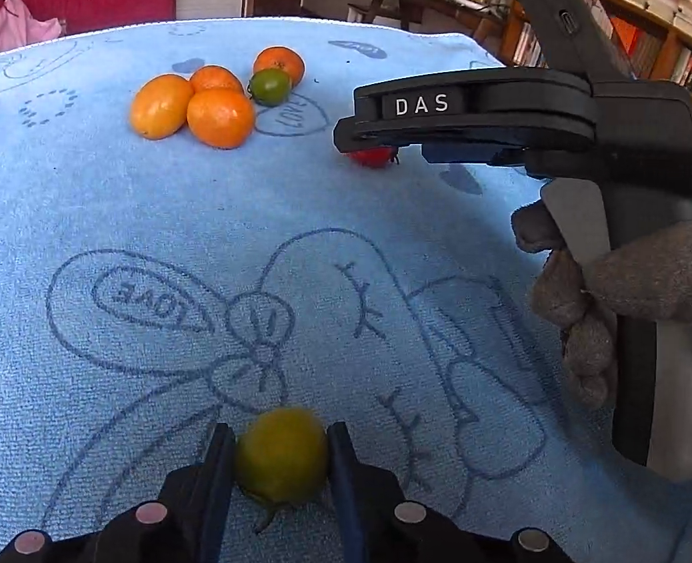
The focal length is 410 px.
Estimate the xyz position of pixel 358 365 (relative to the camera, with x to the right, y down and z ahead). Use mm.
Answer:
(5, 32, 153)

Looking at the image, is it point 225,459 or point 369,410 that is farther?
point 369,410

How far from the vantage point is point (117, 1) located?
2.050 metres

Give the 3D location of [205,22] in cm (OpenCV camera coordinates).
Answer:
(-17.2, -36.0, 45.5)

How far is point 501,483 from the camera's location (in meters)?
0.133

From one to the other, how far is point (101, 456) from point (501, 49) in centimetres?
212.0

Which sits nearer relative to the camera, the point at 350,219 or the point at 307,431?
the point at 307,431

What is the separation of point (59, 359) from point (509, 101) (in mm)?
175

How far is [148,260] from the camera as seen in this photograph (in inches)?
6.32

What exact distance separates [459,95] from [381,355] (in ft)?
0.329

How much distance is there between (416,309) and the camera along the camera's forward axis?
180mm

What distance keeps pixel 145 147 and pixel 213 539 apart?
220mm

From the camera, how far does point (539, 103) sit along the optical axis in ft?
0.346

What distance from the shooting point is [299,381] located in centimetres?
14.3

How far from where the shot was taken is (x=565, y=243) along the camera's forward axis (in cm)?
14.2

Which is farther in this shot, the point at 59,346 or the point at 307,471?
the point at 59,346

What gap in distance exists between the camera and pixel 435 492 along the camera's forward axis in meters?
0.126

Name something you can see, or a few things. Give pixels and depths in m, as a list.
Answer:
- yellow-green tomato [281,463]: 0.099 m
- blue towel [18,291]: 0.131 m
